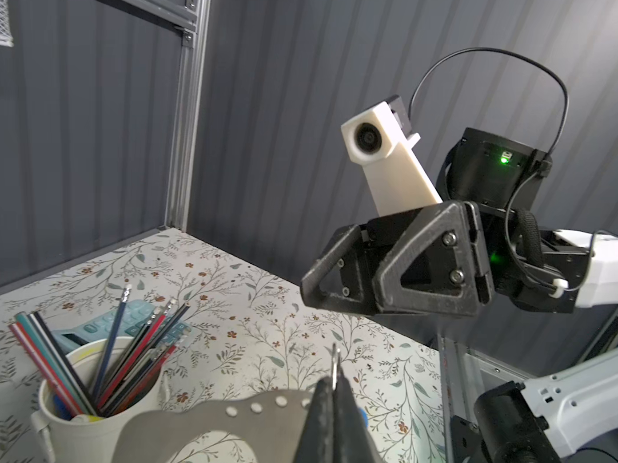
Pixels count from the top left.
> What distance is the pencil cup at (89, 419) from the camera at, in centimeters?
27.6
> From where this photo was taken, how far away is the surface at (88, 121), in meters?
0.561
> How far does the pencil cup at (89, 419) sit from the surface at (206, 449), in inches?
6.0
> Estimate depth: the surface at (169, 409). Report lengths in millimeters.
407
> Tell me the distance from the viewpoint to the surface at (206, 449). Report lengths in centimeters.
37.5
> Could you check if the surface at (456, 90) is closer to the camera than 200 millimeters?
no
